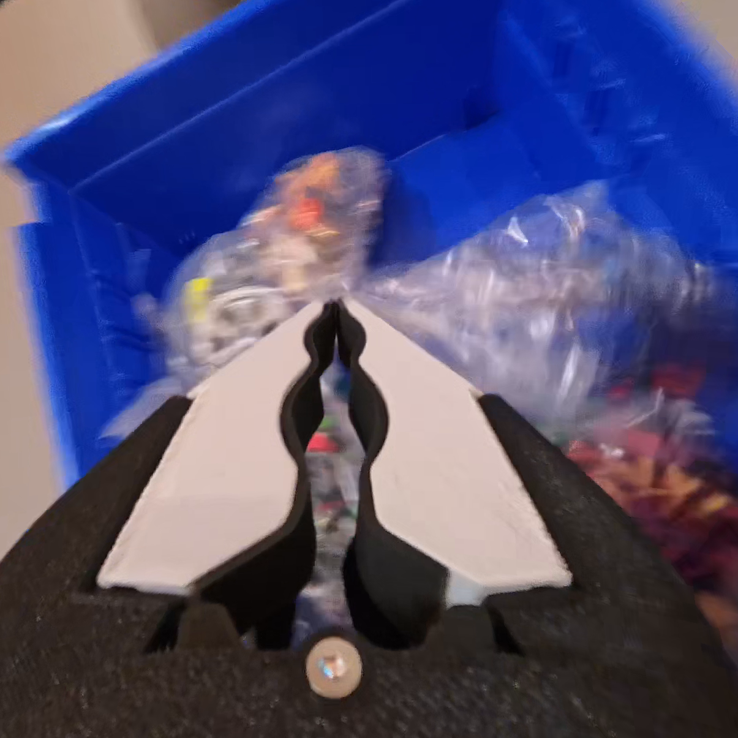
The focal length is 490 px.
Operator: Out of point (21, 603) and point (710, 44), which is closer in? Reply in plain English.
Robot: Comparing point (21, 603) with point (710, 44), the nearer to the camera is point (21, 603).
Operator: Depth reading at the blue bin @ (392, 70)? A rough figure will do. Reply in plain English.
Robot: The camera sees the blue bin @ (392, 70) at a depth of 21 centimeters.
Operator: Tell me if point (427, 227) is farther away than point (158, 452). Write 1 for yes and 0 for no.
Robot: 1
